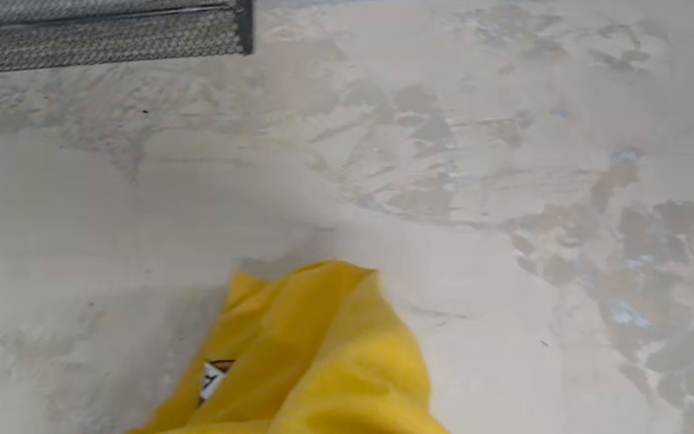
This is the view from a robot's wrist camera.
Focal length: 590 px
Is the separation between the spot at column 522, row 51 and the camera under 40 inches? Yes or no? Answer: Yes
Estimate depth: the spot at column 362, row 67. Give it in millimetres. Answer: 446 millimetres
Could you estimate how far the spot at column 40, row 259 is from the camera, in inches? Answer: 15.2 inches
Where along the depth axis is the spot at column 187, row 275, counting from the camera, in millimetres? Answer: 382 millimetres
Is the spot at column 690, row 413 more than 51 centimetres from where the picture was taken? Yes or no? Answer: No
